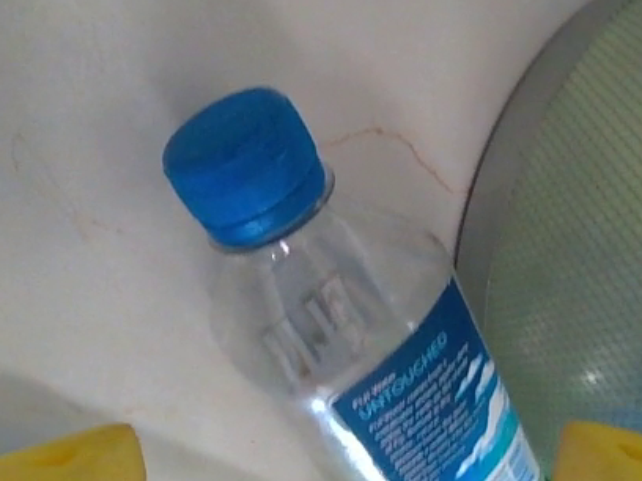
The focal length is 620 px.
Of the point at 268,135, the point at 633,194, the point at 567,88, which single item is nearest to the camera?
the point at 268,135

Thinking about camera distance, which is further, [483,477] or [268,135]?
[483,477]

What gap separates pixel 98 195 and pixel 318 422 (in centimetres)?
7.3

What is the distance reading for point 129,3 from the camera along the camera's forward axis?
13.8 centimetres

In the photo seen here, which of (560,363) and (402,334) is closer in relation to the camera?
(402,334)

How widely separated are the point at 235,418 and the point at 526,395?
9.2 centimetres

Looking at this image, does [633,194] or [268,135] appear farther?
[633,194]

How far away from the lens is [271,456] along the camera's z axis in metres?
0.198

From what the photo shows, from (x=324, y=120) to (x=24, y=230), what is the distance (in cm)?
8.1

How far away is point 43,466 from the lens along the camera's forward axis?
0.258 feet

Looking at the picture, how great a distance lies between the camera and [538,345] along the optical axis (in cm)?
18.5

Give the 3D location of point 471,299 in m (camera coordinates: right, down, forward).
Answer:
(0.051, 0.020, 0.208)

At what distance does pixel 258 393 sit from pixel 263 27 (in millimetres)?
105

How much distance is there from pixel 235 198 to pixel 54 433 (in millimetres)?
84

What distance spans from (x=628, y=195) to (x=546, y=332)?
0.046 m

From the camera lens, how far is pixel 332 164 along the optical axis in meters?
0.178

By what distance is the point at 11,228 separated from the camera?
0.455 feet

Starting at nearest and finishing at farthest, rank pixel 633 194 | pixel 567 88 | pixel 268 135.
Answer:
pixel 268 135, pixel 633 194, pixel 567 88

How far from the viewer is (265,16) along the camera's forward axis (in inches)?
6.10

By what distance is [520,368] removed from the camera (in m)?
0.195

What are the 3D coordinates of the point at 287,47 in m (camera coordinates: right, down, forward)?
(-0.009, -0.050, 0.160)

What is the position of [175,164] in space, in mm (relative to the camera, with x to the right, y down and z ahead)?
(-29, -15, 124)

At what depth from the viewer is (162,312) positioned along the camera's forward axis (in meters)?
0.164
